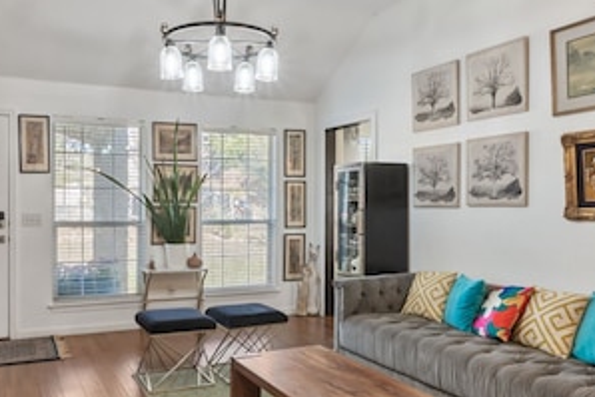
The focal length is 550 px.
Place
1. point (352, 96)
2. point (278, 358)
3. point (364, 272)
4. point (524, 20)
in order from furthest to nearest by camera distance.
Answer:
point (352, 96) → point (364, 272) → point (524, 20) → point (278, 358)

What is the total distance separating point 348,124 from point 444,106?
1436 millimetres

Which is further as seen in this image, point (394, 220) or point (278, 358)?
point (394, 220)

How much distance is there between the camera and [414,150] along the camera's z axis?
4.90 metres

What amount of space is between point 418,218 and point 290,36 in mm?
2138

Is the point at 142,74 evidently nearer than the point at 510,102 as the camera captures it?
No

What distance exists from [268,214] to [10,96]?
2965 millimetres

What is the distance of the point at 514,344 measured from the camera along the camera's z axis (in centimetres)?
351

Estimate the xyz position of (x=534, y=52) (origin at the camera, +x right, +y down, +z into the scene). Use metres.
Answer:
(1.56, -0.97, 3.94)

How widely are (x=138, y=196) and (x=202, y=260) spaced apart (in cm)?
98

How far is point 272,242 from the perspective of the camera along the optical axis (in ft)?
21.0

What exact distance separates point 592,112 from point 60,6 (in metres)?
4.00

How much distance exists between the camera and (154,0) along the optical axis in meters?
4.69

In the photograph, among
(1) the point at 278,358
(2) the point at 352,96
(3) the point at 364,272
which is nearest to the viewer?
(1) the point at 278,358

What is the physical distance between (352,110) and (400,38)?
0.92 meters

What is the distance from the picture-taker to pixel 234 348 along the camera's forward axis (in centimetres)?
477

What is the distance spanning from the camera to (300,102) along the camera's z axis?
6484 mm

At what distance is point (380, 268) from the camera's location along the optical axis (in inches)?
188

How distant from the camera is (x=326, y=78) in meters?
6.18

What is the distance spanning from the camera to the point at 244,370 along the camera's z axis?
10.2 ft

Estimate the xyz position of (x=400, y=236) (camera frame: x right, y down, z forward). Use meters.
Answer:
(0.86, 0.34, 4.90)

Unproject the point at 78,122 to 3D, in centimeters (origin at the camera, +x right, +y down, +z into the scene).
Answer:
(-218, -75, 531)

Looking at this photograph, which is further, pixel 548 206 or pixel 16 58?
pixel 16 58
